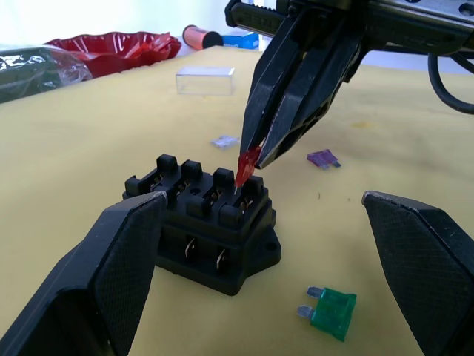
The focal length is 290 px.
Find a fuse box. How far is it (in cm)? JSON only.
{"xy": [203, 216], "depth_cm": 12.7}
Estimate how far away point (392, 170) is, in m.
0.206
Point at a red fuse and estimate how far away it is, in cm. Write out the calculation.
Location: (247, 165)
Opposite edges: (238, 188), (252, 148)
Span in the image = √((252 - 238)² + (188 - 148)²) = 42 px
Real span ≈ 1.9 cm
Distance = focal length · real span / span in the image = 290 · 1.9 / 42 = 13.1 cm
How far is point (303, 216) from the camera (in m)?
0.165
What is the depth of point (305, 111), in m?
0.118
